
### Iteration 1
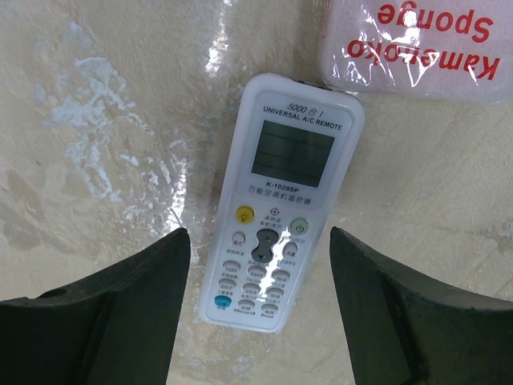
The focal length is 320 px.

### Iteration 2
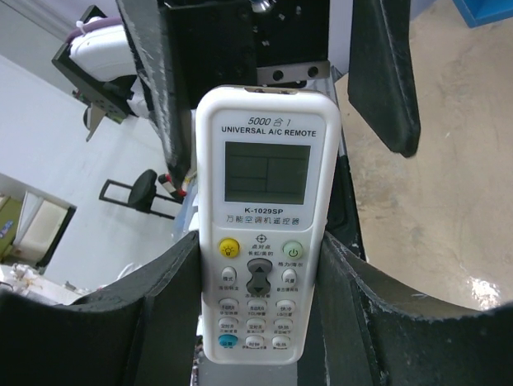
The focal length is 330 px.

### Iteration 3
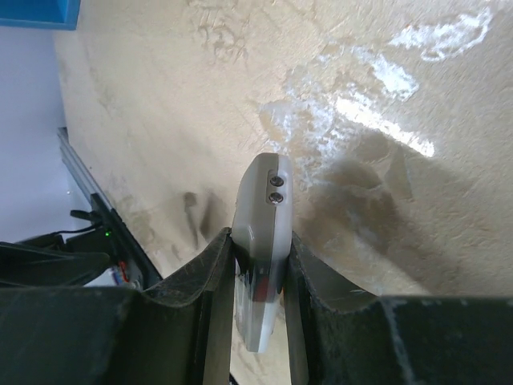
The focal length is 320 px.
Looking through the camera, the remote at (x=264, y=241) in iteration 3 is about 107 millimeters away.
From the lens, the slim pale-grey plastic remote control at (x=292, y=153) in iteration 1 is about 127 millimeters away.
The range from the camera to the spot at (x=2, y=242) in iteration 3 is 191 millimeters.
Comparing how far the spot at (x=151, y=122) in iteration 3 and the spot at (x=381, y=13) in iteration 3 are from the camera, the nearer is the spot at (x=381, y=13) in iteration 3.
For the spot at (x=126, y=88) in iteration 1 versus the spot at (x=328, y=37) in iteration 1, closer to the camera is the spot at (x=328, y=37) in iteration 1.
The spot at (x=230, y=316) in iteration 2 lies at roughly 141 millimeters from the camera.
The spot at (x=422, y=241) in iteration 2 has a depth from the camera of 359 millimeters.
